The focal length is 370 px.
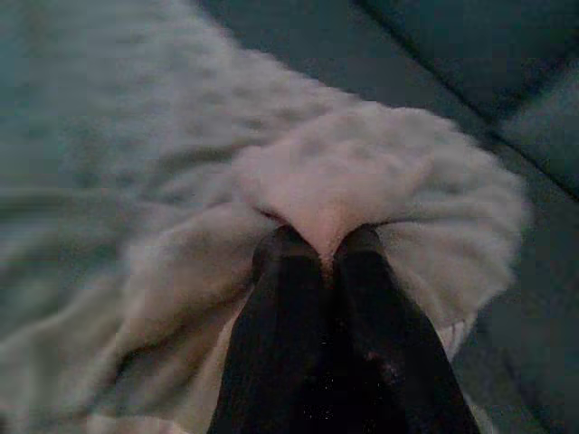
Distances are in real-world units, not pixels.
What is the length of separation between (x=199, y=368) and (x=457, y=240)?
0.279 feet

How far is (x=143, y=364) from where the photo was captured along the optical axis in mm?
89

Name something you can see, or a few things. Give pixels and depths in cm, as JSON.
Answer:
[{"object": "pillow", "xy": [335, 181], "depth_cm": 9.6}]

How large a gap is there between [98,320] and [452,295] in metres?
0.100

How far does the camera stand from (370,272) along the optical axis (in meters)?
0.070

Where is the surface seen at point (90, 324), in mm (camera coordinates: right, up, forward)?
(-51, -29, 93)

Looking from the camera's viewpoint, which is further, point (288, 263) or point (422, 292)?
point (422, 292)

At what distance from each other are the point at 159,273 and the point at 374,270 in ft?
0.169

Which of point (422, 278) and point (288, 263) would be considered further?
point (422, 278)

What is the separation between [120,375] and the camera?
0.087m

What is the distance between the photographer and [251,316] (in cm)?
6.5

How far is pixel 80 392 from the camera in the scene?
0.264ft

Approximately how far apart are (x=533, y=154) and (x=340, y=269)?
0.467 m

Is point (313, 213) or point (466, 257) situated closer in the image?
point (313, 213)

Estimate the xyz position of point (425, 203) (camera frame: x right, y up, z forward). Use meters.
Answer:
(0.044, 0.003, 0.118)

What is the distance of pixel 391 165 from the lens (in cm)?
12.1

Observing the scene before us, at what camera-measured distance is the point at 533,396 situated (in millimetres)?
233

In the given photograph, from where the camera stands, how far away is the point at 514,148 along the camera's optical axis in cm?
44.1
